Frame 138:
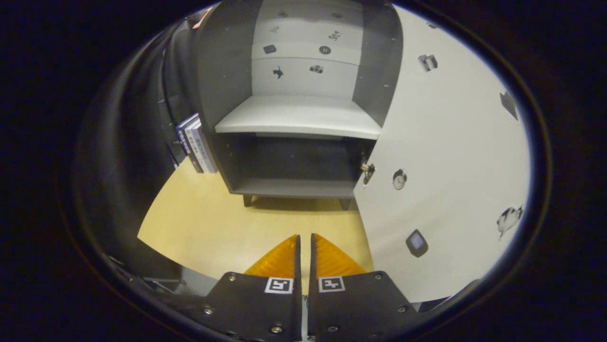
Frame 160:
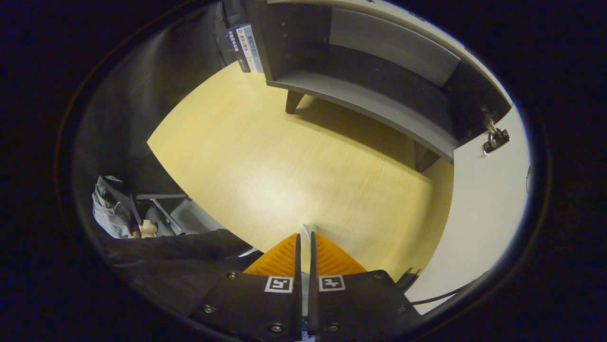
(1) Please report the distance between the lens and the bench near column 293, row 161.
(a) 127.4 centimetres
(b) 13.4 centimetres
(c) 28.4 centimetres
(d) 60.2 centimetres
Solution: c
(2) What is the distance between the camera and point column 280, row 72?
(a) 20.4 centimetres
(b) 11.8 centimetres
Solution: a
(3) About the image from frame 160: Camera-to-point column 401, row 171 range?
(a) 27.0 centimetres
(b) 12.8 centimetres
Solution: a
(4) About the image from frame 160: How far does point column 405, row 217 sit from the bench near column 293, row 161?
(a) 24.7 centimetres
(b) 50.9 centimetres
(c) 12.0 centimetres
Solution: a
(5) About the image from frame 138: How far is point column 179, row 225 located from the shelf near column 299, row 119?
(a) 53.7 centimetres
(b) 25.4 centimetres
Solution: a
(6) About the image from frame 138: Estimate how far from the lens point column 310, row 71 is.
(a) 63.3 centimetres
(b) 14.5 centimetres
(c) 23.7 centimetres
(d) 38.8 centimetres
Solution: d
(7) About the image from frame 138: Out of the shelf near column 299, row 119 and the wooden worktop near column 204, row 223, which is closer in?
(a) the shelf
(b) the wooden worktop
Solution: a
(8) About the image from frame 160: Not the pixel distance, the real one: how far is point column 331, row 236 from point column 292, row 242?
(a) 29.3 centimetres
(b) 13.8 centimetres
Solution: b
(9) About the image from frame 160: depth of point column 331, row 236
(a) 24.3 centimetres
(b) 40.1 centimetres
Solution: a
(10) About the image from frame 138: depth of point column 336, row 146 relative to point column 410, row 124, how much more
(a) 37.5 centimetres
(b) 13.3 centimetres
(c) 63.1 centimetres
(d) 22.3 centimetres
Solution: a
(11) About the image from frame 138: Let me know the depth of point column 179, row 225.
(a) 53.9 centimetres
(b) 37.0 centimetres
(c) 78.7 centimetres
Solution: b
